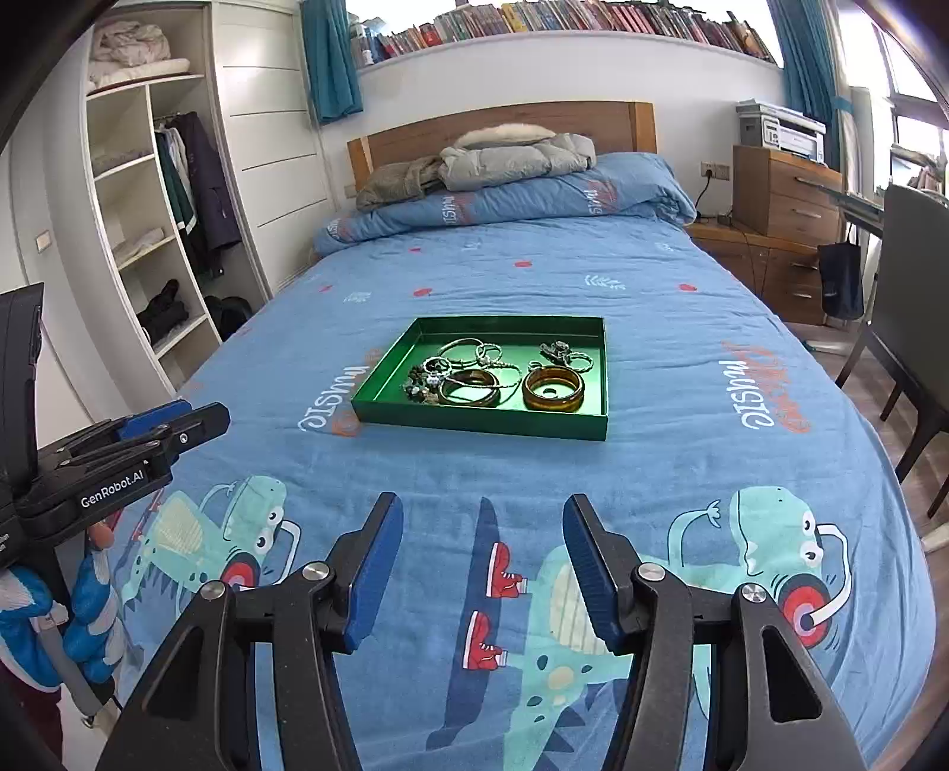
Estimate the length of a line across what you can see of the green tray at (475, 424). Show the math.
Actual span ≈ 30.9 cm
Opposite edges: (376, 365), (607, 379)
Span in pixels = sqrt((607 - 376)^2 + (379 - 365)^2) = 231 px
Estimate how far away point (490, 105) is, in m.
1.353
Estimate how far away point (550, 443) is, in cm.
37.4
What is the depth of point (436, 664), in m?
0.223
